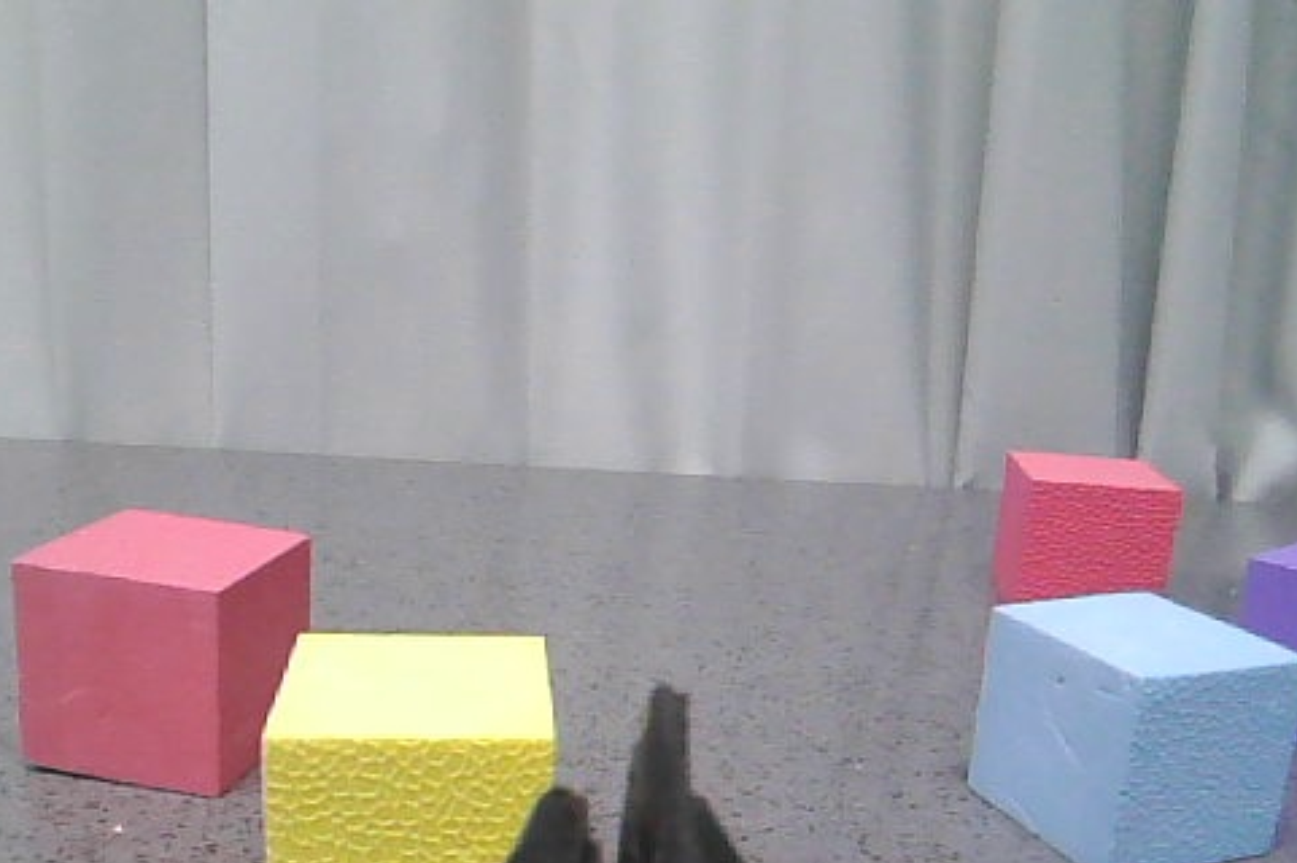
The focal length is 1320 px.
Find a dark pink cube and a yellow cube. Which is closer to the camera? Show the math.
Dark pink cube: pixel (157, 618), depth ≈ 35.5 cm
Yellow cube: pixel (408, 742), depth ≈ 27.1 cm
Depths: 27.1 < 35.5
Closer to the camera: yellow cube
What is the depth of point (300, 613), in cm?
40.4
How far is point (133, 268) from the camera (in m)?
0.760
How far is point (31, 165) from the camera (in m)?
0.743
